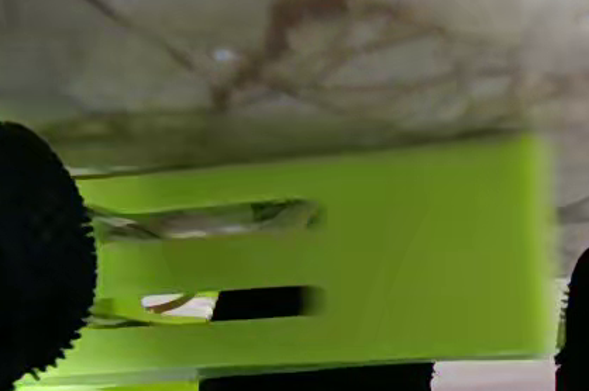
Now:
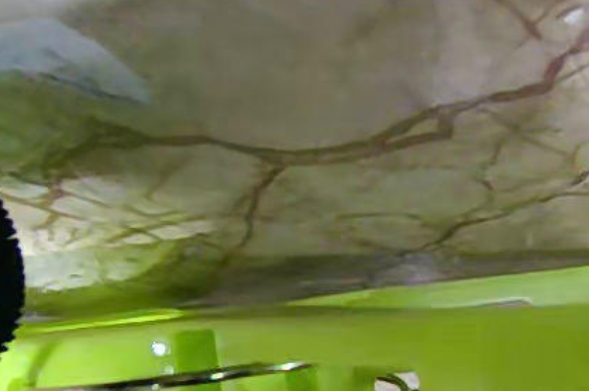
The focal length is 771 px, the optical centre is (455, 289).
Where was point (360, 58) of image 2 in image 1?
out of view
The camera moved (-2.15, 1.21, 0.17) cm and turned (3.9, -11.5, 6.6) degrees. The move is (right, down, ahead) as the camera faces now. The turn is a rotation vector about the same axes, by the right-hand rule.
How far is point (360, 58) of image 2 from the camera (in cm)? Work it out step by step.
In image 1: out of view, so can't triangulate
Estimated depth ≈ 8.3 cm
